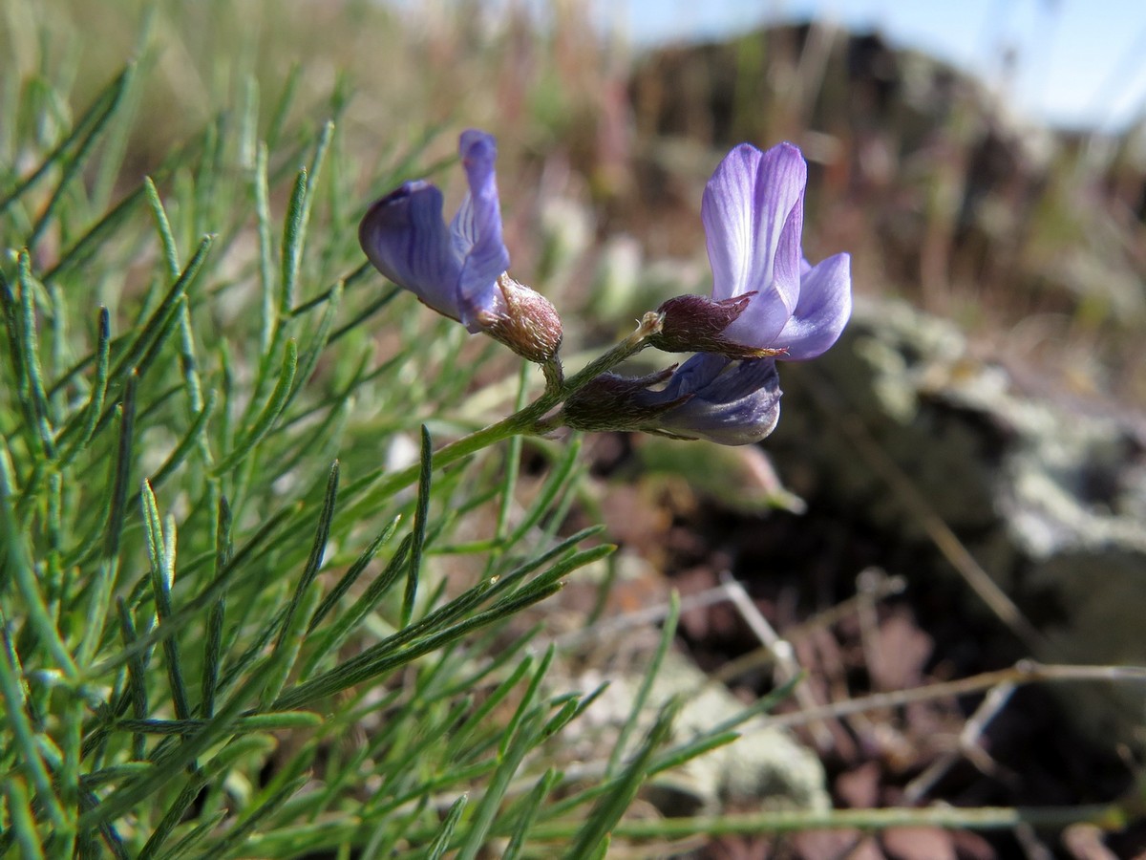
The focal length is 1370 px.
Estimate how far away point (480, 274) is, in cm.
7.2
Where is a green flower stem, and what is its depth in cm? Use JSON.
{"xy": [515, 420], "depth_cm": 7.4}
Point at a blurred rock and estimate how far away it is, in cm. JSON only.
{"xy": [724, 766], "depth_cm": 14.3}
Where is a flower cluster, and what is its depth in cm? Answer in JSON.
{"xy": [703, 327], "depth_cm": 7.6}
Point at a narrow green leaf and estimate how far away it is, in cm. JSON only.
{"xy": [162, 592], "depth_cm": 7.2}
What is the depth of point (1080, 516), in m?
0.18
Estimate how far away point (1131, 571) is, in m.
0.17
